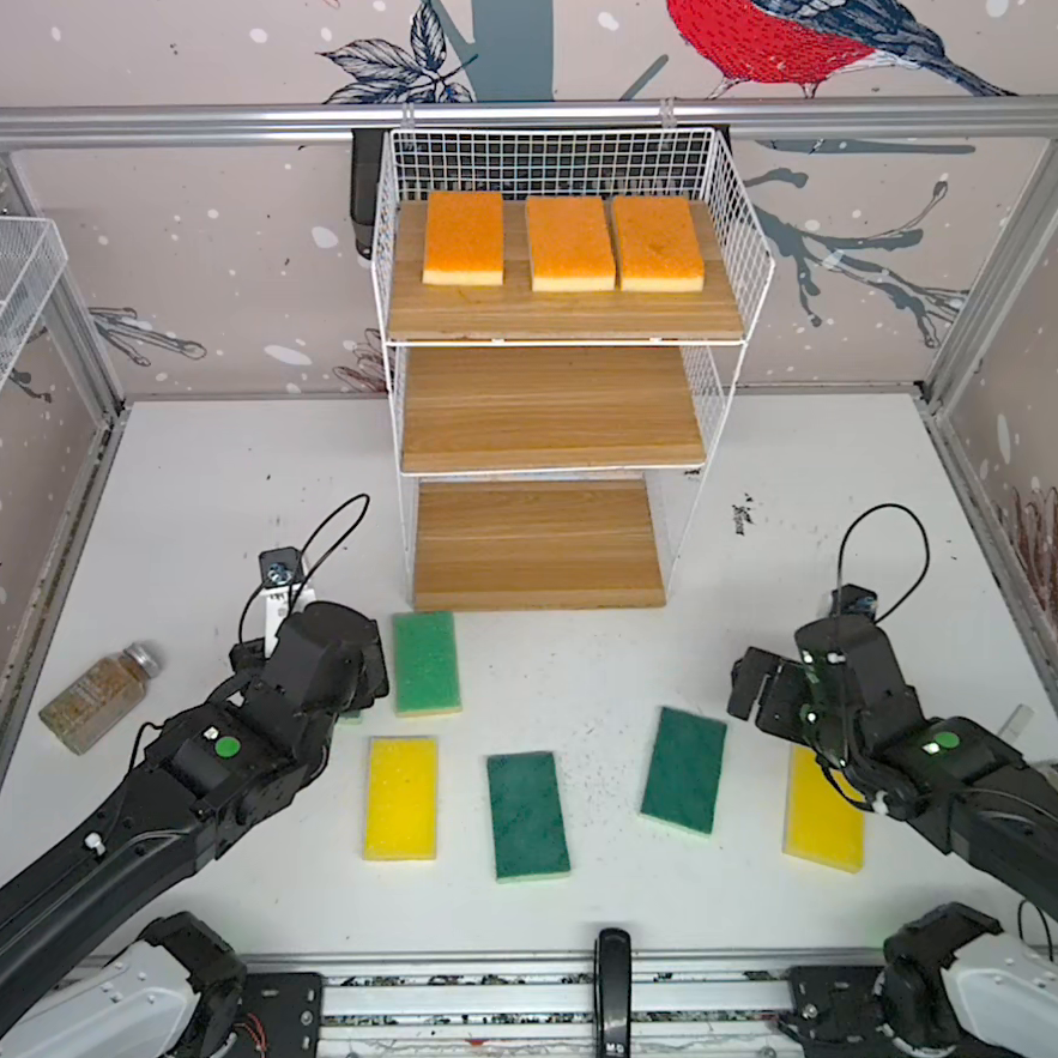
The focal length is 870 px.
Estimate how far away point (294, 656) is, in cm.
58.8
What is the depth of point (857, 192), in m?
1.04
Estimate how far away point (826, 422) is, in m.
1.20
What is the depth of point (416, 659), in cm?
95.7
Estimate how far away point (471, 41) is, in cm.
91.6
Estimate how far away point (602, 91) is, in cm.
96.3
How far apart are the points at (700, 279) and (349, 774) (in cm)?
59.0
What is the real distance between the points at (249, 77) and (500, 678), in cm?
70.2
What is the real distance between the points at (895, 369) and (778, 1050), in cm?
87.7
